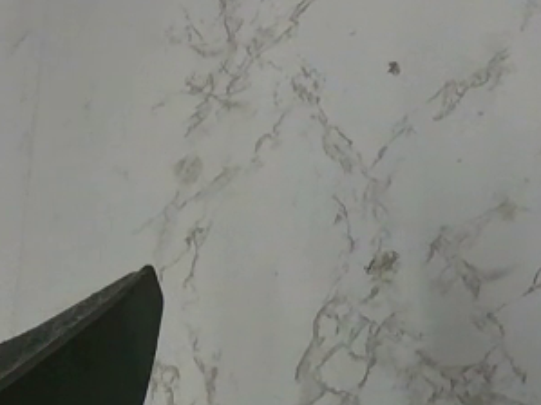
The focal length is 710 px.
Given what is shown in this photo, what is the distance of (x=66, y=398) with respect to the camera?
10.9 centimetres

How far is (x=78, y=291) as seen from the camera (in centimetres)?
30.7

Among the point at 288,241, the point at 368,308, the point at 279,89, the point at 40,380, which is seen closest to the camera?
the point at 40,380

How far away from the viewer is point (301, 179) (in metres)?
0.287

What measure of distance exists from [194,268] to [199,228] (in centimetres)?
1.7

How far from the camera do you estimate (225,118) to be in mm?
310

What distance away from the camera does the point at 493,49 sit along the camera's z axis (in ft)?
0.904

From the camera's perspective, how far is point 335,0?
311 mm

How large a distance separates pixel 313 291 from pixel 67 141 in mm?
142

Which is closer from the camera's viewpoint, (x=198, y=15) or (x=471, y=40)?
(x=471, y=40)

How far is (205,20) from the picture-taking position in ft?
1.094

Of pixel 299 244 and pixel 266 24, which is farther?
pixel 266 24

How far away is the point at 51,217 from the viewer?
0.325 meters

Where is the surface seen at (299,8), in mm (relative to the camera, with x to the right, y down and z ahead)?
(13, -87, 317)

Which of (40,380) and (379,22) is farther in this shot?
(379,22)

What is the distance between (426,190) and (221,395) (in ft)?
0.355

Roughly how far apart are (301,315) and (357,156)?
0.067m

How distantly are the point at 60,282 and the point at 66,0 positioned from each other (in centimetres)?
14.8

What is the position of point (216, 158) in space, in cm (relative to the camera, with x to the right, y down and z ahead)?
(-2.2, -1.9, 30.5)

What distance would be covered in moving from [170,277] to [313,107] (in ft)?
0.298

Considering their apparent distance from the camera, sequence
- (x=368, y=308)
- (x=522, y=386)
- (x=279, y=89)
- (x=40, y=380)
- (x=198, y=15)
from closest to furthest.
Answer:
(x=40, y=380)
(x=522, y=386)
(x=368, y=308)
(x=279, y=89)
(x=198, y=15)

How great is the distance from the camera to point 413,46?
11.39 inches

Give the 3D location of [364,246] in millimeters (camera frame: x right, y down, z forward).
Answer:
(36, 17, 267)
